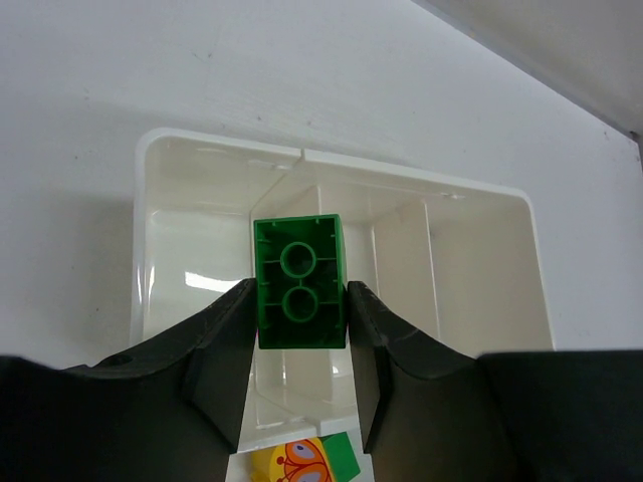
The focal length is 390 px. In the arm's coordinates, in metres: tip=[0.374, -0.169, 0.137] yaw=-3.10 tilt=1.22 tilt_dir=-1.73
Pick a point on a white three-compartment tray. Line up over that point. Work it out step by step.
White three-compartment tray: pixel (443, 246)
Where the gripper would land: (308, 289)
Gap right in the picture ~ 0.199 m
Gap up in the picture ~ 0.074 m
Picture right, in the arm's axes = (cos(yaw), sin(yaw)) = (cos(-3.10), sin(-3.10)) = (-0.999, -0.042)
Picture up, in the arm's axes = (-sin(yaw), cos(yaw)) = (0.042, -0.999)
Move = gap right * picture right + gap up * picture up = 0.199 * (-0.999, -0.042) + 0.074 * (0.042, -0.999) = (-0.196, -0.082) m
Target = tip + move = (0.374, -0.169) + (-0.196, -0.082) = (0.178, -0.251) m
Length of the move = sqrt((-0.196)**2 + (-0.082)**2) = 0.212 m
Lined up to begin with (within 0.02 m)? 0.212 >= 0.02, so no
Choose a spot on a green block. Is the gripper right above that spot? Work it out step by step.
Green block: pixel (297, 250)
Where the gripper would land: (308, 289)
Gap right in the picture ~ -0.007 m
Gap up in the picture ~ 0.013 m
Picture right, in the arm's axes = (cos(yaw), sin(yaw)) = (cos(-3.10), sin(-3.10)) = (-0.999, -0.042)
Picture up, in the arm's axes = (-sin(yaw), cos(yaw)) = (0.042, -0.999)
Move = gap right * picture right + gap up * picture up = -0.007 * (-0.999, -0.042) + 0.013 * (0.042, -0.999) = (0.008, -0.013) m
Target = tip + move = (0.374, -0.169) + (0.008, -0.013) = (0.382, -0.182) m
Length of the move = sqrt(0.008**2 + (-0.013)**2) = 0.015 m
Lined up (within 0.02 m)? 0.015 < 0.02, so yes
